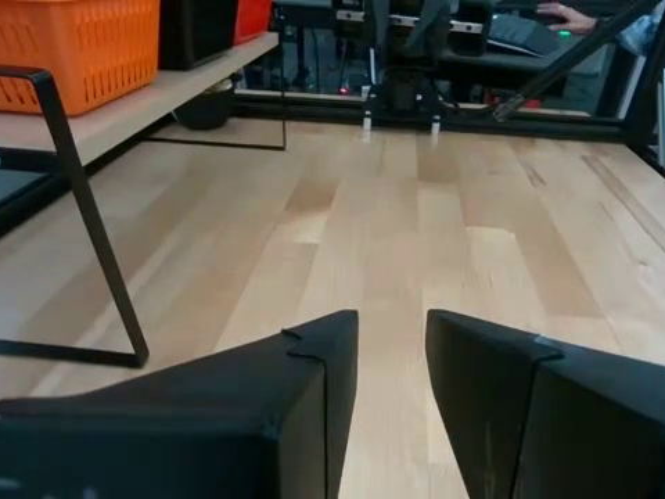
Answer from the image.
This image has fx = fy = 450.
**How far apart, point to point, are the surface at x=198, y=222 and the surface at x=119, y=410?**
That's roughly 42.6 centimetres.

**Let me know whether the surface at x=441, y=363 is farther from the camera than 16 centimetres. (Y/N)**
N

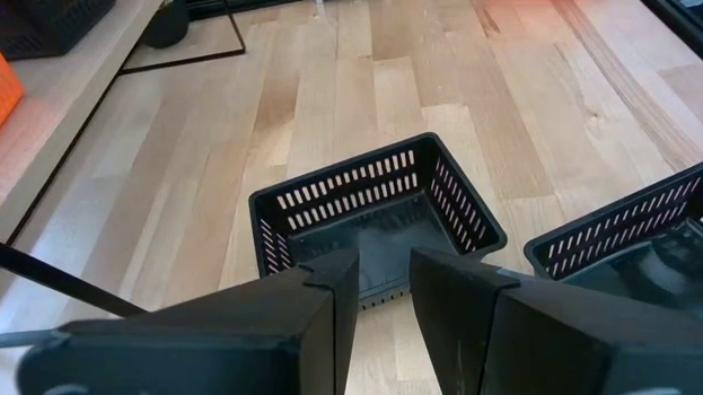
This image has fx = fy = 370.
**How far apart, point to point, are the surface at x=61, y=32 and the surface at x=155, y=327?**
That's roughly 32.5 centimetres.

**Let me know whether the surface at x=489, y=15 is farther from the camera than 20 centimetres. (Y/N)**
Y

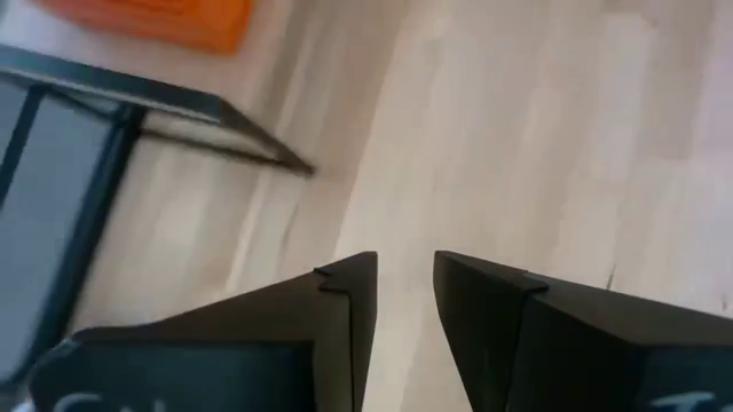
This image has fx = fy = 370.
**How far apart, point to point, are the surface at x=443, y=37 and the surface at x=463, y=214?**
That's roughly 17.7 centimetres.

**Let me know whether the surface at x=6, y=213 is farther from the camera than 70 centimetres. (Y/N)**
N

